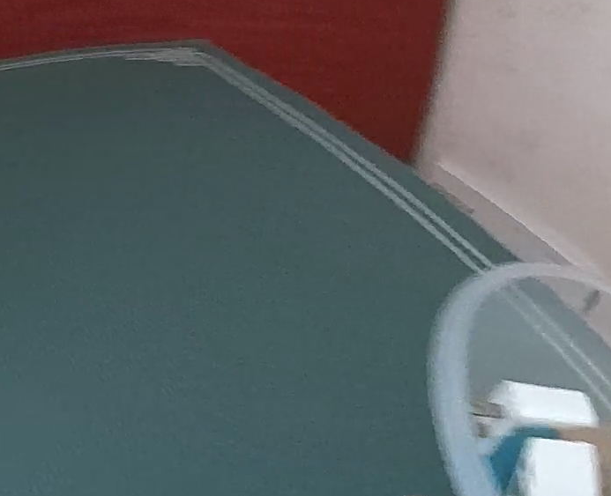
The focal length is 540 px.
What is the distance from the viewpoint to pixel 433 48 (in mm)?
951

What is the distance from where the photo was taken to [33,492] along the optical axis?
14.4cm

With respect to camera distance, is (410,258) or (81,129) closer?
(410,258)

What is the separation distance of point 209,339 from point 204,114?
10.13 inches

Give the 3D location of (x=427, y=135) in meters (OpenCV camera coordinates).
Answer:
(0.248, -0.230, 1.067)

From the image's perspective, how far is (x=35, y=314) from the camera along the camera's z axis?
210 millimetres

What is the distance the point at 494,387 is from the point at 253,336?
0.355 feet

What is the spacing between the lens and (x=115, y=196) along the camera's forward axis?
30.1cm

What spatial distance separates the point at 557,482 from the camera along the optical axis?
0.522 ft

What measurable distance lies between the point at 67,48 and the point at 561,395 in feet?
2.015

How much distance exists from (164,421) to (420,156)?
38.66 inches

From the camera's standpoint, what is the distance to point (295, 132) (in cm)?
42.8

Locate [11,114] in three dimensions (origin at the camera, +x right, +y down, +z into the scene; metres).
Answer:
(-0.226, -0.117, 0.382)

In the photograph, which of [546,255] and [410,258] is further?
[546,255]

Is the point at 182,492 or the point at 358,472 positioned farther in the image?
the point at 358,472

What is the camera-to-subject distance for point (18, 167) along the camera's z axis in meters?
0.312

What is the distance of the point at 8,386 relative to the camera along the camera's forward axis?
0.176 metres
